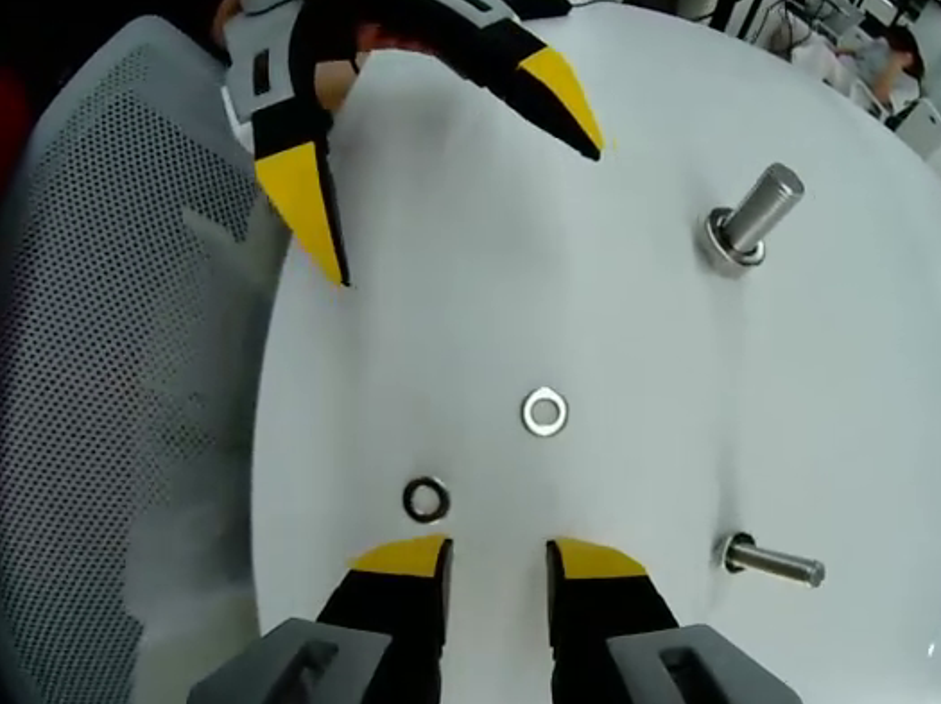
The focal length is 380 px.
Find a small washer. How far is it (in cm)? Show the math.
Pixel: (543, 394)
Opposite edges: (544, 387), (544, 436)
Size in the image = 436 - 387 = 49 px
Real size ≈ 2.0 cm
Distance from the camera = focal length * real size / size in the image = 380 * 2.0 / 49 = 15.5 cm
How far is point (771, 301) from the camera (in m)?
0.16
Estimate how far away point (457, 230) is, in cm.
17.3
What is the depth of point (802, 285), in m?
0.16
